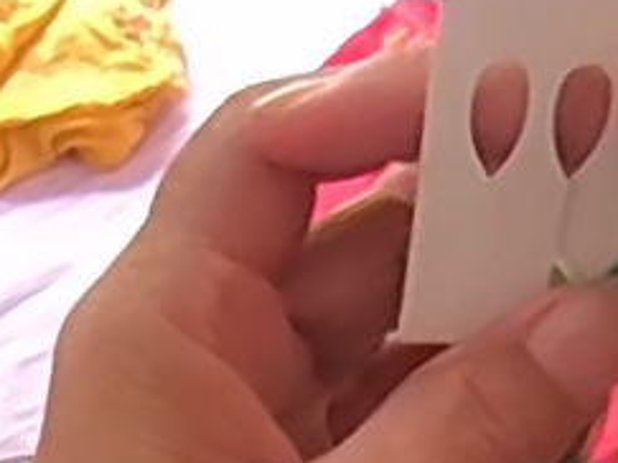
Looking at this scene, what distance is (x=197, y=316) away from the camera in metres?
0.20

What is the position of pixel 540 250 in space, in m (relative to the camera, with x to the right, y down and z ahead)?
(0.031, 0.003, 0.208)

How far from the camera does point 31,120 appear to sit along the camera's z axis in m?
1.03

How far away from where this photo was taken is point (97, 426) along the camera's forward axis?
0.19 m

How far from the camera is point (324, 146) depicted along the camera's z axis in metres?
0.20

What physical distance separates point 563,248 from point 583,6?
33mm

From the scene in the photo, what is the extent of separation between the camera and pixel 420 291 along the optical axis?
0.674 feet

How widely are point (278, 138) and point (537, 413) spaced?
0.167ft

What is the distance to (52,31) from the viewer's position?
1079mm

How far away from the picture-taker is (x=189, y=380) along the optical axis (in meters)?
0.19

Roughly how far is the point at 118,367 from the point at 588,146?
0.07 metres

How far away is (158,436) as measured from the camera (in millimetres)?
189

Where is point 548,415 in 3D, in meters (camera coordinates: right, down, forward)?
(0.030, 0.024, 0.192)

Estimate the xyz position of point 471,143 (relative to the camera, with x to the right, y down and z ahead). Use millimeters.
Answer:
(21, -12, 203)

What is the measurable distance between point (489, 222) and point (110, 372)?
0.181 feet

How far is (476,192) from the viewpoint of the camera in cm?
20.3

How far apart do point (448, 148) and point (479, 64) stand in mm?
12
